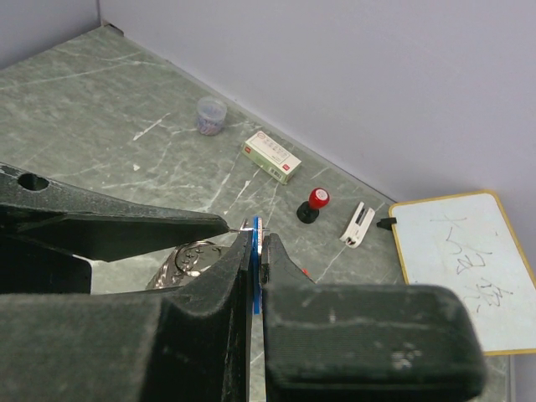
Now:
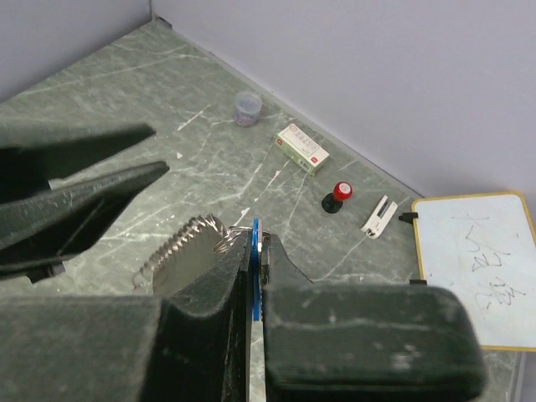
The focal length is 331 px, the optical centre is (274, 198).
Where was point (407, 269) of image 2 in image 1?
[391, 277]
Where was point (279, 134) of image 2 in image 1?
[246, 141]
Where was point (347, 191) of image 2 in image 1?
[325, 197]
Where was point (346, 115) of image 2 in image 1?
[315, 121]
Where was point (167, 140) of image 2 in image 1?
[121, 150]
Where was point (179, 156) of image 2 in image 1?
[136, 168]
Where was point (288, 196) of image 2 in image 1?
[260, 207]
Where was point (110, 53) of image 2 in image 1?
[52, 58]
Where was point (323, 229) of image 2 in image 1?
[301, 241]
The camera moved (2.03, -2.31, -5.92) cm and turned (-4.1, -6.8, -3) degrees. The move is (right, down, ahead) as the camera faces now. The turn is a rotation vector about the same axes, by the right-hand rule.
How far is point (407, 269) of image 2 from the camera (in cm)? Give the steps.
In image 1: (391, 277)
Lens distortion: small
With the camera's turn undone = (391, 277) rotated by (4.1, 6.8, 3) degrees = (431, 263)
Disparity in x = 431 - 407 = 24 px
Pixels from centre = 431 - 274 = 157 px
Depth = (focal length * move right - pixels from centre * move ahead) / disparity = (331 * 2.03 - 157 * (-5.92)) / 24 = (671.93 - (-929.44)) / 24 = 1601.37 / 24 = 66.7 cm
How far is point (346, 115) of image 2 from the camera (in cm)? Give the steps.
In image 1: (315, 121)
Lens distortion: small
With the camera's turn undone = (315, 121) rotated by (4.1, 6.8, 3) degrees = (362, 97)
Disparity in y = 97 - 115 = -18 px
Pixels from centre = 97 - 198 = -101 px
Depth = (focal length * move down - pixels from centre * move ahead) / disparity = (331 * (-2.31) - (-101) * (-5.92)) / (-18) = (-764.61 - 597.92) / (-18) = -1362.53 / (-18) = 75.7 cm
